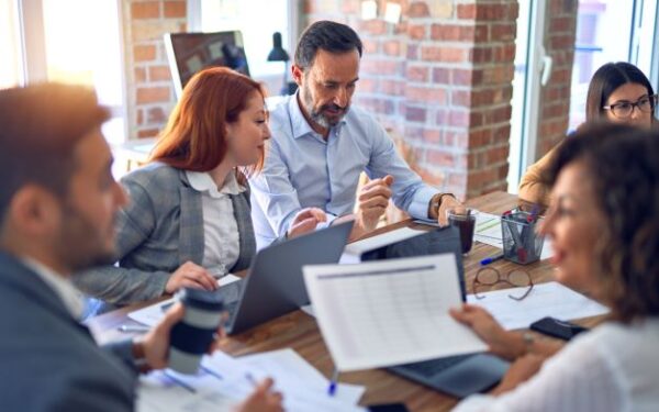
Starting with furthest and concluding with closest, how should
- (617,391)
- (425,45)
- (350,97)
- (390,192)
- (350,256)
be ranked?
(425,45)
(350,97)
(390,192)
(350,256)
(617,391)

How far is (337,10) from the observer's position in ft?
11.9

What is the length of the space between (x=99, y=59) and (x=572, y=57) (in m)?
2.33

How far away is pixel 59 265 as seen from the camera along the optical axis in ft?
3.21

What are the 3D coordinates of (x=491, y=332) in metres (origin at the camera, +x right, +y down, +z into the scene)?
(0.28, 0.22, 1.40)

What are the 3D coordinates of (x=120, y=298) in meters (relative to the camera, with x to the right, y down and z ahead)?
(-0.45, 0.20, 1.75)

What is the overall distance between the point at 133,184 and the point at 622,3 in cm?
376

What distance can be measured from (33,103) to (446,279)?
30.1 inches

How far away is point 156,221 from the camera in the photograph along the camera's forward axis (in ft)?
6.23

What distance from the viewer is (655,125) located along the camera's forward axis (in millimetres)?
2607

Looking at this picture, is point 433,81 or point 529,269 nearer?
point 529,269

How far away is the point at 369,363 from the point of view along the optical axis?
124cm

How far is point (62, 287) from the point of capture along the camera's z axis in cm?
99

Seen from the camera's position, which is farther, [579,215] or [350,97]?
[350,97]

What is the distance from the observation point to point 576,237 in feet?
3.49

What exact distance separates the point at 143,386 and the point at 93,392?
0.46 metres

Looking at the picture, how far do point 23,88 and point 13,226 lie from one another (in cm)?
19

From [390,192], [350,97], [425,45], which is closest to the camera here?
[390,192]

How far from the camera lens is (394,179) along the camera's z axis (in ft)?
8.72

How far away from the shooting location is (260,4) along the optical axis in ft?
11.7

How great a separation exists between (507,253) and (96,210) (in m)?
1.26

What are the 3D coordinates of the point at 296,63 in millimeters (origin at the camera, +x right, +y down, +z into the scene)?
(-106, -450, 2572)

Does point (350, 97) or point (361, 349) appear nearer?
point (361, 349)
